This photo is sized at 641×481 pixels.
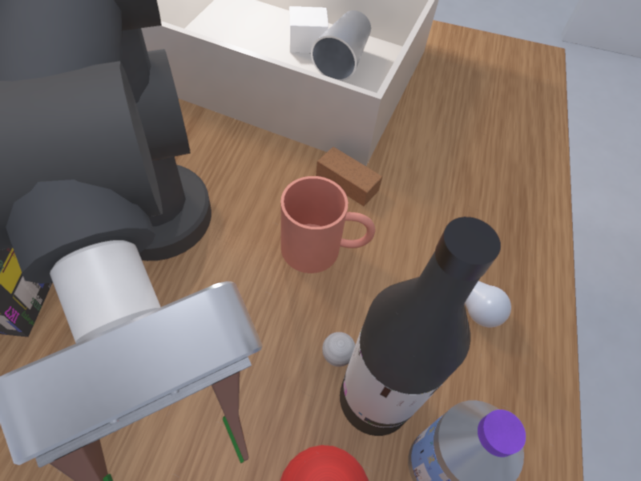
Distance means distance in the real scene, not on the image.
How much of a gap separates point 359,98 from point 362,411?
36.8 cm

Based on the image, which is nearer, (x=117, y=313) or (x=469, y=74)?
(x=117, y=313)

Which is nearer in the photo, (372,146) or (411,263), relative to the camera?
(411,263)

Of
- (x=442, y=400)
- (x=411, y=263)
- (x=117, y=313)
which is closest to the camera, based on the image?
(x=117, y=313)

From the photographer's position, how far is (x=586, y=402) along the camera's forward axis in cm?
119.2

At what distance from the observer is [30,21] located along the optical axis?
0.282 meters

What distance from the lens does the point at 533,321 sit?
0.560m

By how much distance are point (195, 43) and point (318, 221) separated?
0.942 ft

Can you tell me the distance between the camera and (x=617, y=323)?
51.99 inches

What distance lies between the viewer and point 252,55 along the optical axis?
1.986 feet

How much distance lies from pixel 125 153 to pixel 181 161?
15.79 inches

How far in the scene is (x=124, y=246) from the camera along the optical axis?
283mm

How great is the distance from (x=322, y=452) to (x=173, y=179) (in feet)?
1.048

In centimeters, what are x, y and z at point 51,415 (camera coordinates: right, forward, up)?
(-14.0, 24.7, -9.1)

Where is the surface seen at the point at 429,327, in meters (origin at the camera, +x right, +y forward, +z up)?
(0.068, 0.296, -0.054)

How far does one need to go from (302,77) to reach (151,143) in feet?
0.787

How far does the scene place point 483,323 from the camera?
52.8cm

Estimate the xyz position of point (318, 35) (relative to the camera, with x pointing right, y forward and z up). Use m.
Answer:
(-0.003, 0.778, 0.336)

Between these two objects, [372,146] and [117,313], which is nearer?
[117,313]

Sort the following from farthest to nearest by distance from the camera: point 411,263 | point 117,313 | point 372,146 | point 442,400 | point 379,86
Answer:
point 379,86
point 372,146
point 411,263
point 442,400
point 117,313

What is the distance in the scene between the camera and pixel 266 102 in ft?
2.158

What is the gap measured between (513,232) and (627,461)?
86.3 centimetres

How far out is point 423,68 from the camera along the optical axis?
2.655 feet
